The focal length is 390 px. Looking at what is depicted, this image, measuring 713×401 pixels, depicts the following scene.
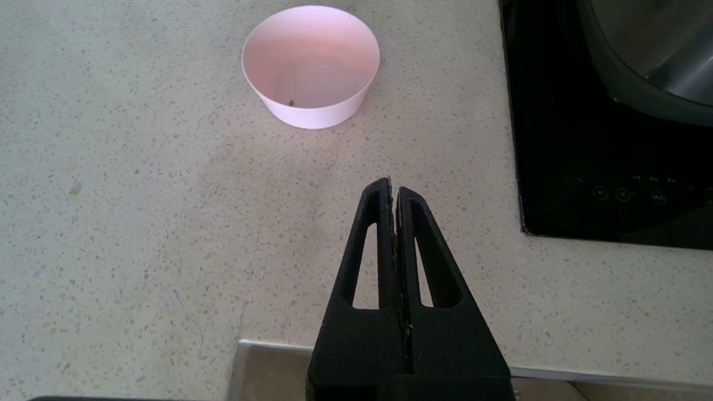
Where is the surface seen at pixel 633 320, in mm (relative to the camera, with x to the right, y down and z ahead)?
(193, 83, 269)

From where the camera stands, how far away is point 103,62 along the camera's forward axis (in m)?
0.37

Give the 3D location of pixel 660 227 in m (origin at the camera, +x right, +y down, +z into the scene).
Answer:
(0.229, 0.020, 0.292)

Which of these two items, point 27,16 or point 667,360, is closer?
point 667,360

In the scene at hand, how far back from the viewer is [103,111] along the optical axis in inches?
13.69

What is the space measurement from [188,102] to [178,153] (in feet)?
0.18

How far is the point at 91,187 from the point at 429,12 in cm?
35.4

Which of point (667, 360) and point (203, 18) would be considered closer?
point (667, 360)

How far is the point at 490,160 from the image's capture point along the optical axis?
326mm

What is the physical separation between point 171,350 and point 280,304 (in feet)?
0.26

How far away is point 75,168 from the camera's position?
1.050ft

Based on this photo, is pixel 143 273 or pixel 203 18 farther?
pixel 203 18

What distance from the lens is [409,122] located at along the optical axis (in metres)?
0.34

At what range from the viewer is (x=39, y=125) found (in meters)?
0.34

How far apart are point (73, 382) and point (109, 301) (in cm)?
5.4

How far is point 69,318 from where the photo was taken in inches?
10.50

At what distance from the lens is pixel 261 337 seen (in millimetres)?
263

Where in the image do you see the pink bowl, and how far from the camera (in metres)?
(310, 65), 0.365 metres
